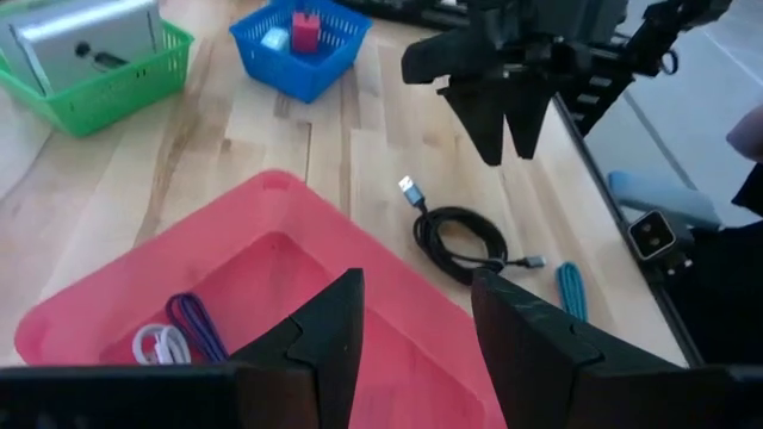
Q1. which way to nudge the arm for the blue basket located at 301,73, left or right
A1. Left

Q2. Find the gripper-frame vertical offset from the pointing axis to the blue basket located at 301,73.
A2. Up: 2.4 inches

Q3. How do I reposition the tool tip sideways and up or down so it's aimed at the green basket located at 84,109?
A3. Left: 10.7 inches / up: 1.2 inches

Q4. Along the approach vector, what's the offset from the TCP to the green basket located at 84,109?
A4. 9.7 inches

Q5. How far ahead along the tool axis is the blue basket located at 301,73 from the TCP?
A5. 13.8 inches

